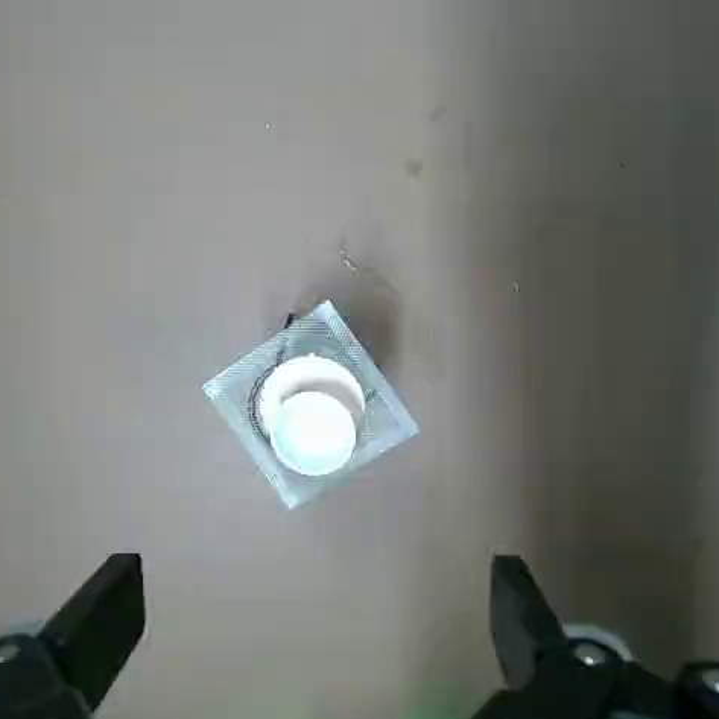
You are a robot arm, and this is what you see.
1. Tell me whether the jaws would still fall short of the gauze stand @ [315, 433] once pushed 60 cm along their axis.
No
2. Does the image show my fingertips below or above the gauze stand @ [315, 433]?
Below
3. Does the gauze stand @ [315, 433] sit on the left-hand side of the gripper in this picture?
Yes
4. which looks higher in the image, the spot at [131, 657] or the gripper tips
The gripper tips
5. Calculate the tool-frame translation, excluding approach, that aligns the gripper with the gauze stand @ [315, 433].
Left: 2.5 cm; down: 3.3 cm
